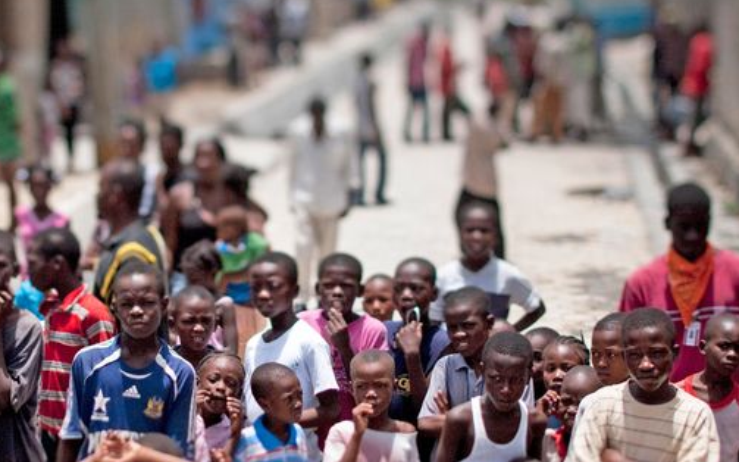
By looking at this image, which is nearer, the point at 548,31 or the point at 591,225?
the point at 591,225

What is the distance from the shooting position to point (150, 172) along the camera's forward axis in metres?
11.4

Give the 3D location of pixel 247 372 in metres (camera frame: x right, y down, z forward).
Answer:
(-0.50, 0.58, 6.56)

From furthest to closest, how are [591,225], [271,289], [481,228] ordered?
[591,225] → [481,228] → [271,289]

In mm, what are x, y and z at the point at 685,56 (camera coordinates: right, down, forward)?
(4116, -2267, 21651)

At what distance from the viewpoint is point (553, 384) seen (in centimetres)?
650

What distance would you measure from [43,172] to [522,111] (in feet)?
55.7

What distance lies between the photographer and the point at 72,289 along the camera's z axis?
23.3ft

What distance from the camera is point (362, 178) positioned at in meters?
16.0

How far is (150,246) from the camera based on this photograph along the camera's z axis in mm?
8074

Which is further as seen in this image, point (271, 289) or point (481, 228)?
point (481, 228)

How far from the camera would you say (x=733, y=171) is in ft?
56.9

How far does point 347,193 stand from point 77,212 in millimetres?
2824

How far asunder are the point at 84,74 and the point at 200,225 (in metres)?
15.8

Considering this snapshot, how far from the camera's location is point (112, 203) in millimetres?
8889

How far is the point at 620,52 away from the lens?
4053cm

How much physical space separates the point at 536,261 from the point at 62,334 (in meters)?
6.76

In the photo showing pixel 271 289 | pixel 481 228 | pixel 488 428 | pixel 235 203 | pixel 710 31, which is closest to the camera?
pixel 488 428

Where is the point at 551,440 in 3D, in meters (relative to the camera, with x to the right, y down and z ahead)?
(0.66, 0.76, 5.84)

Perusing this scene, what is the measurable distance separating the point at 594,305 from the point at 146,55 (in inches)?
826

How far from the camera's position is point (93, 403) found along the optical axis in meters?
5.85

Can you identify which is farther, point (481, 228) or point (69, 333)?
point (481, 228)

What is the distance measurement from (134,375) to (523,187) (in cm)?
1236
